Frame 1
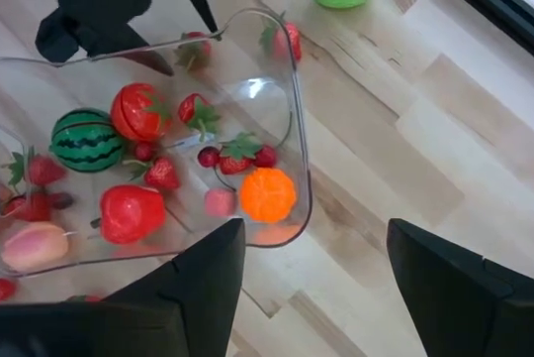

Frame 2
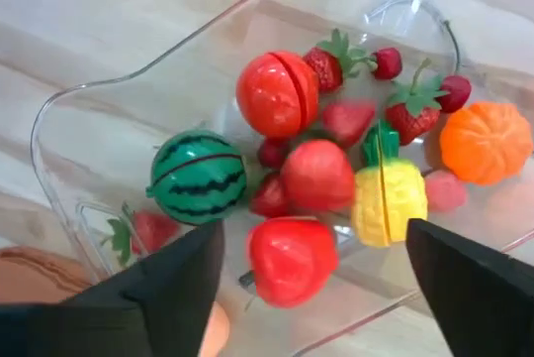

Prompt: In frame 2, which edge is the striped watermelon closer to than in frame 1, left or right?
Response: right

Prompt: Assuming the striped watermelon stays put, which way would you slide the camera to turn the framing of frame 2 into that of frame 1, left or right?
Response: right

